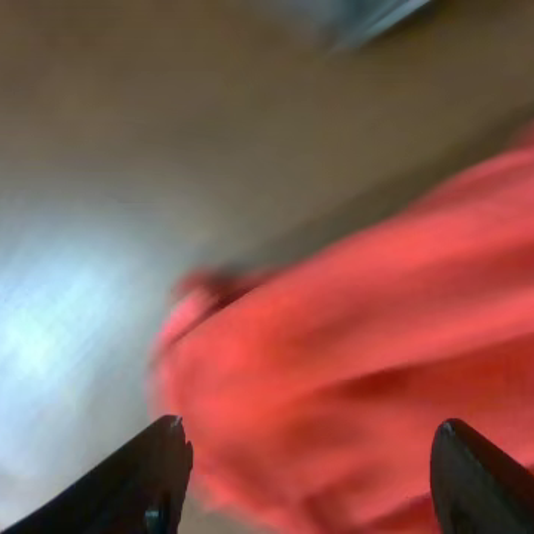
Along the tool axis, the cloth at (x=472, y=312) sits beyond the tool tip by five inches.
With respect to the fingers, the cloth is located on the right.
